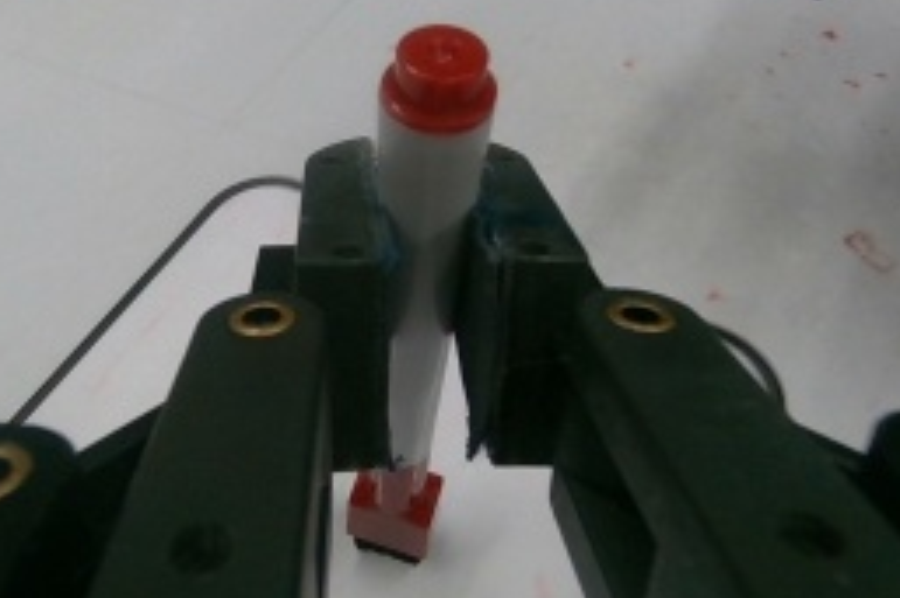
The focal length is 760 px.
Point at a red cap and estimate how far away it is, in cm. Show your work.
Location: (435, 82)
Endpoints: (383, 78), (492, 78)
Apparent size = 492 - 383 = 109 px
Real size ≈ 1.2 cm
Distance from the camera = focal length · real size / apparent size = 760 · 1.2 / 109 = 8.4 cm
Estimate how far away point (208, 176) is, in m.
0.239
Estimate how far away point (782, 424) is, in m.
0.062
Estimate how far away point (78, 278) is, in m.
0.216
